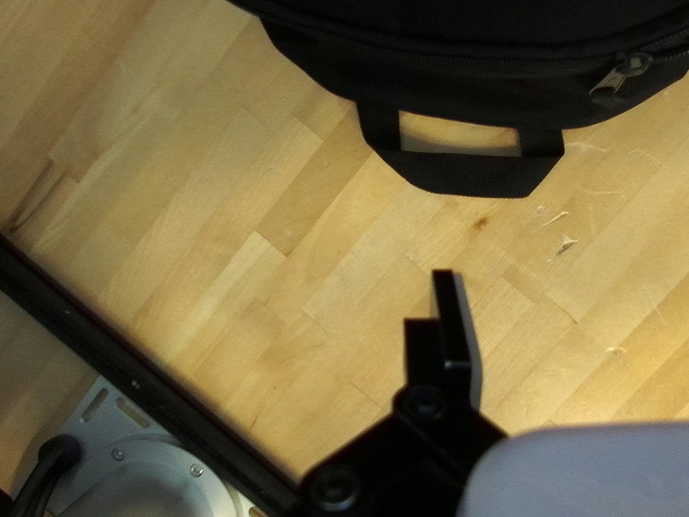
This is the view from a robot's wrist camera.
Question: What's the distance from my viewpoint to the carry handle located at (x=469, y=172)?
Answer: 36.3 centimetres

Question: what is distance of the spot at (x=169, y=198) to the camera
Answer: 40.2 centimetres

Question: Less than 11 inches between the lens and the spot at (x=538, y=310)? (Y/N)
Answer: N

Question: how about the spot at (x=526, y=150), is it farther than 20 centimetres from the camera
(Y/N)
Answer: Y

